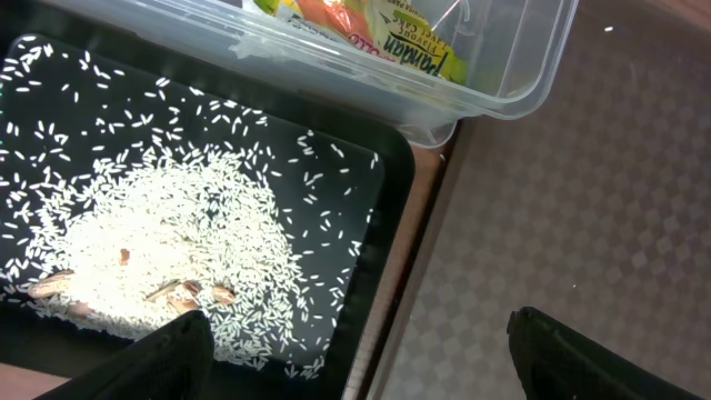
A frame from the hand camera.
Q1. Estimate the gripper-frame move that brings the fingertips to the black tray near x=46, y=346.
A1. Left by 18.9 centimeters / down by 10.2 centimeters / forward by 8.4 centimeters.

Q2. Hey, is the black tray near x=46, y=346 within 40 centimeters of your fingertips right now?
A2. Yes.

